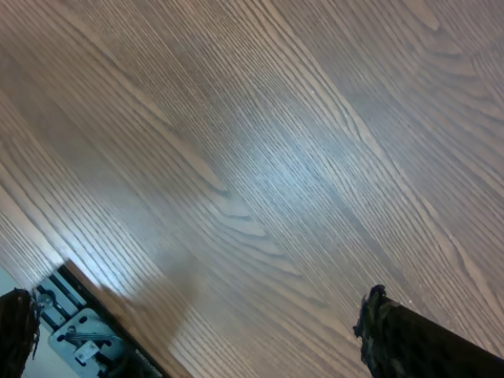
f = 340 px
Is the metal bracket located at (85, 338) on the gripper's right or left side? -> left
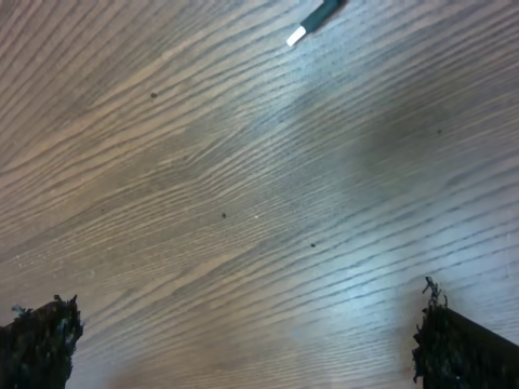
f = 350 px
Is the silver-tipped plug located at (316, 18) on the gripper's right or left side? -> right
